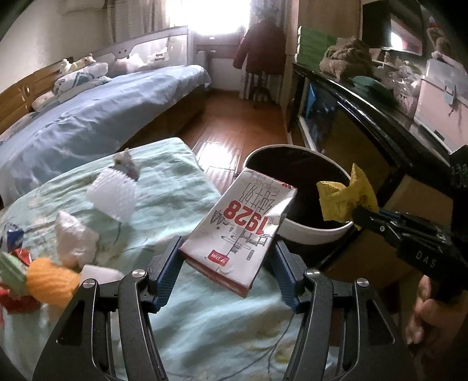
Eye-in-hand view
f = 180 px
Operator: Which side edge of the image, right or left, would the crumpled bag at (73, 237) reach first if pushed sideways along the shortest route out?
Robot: left
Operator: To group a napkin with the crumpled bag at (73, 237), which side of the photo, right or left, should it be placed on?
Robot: left
